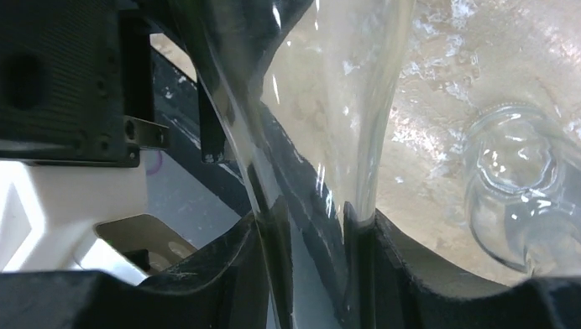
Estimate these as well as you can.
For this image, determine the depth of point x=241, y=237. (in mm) roughly 107 millimeters
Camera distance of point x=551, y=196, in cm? roughly 34.4 centimeters
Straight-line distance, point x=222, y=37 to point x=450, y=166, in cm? roughly 29.7 centimeters
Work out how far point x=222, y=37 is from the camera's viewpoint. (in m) roughly 0.162 meters
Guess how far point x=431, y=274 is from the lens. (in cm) roughly 7.3 centimeters
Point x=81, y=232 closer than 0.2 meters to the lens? yes
